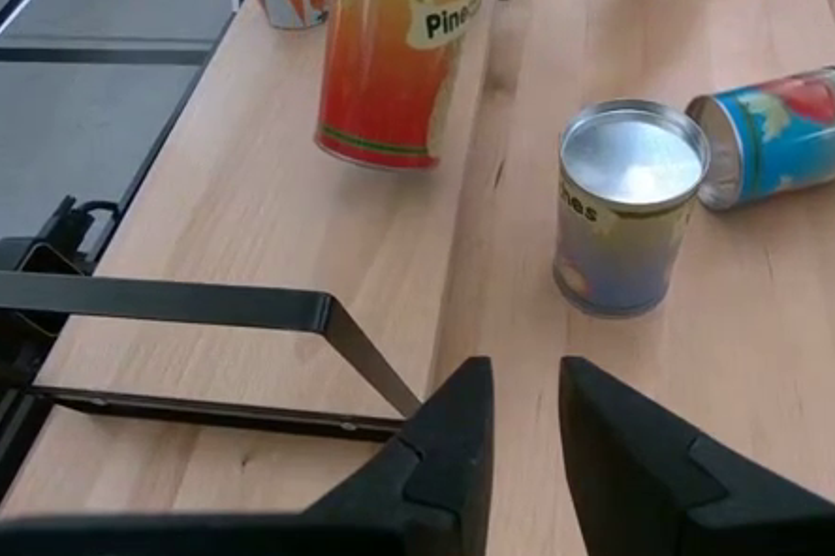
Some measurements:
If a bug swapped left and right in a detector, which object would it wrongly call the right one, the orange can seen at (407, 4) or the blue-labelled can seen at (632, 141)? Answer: the orange can
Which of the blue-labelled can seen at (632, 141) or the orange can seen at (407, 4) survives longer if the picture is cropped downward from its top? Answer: the blue-labelled can
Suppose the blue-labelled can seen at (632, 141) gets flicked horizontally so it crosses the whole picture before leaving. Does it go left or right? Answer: left
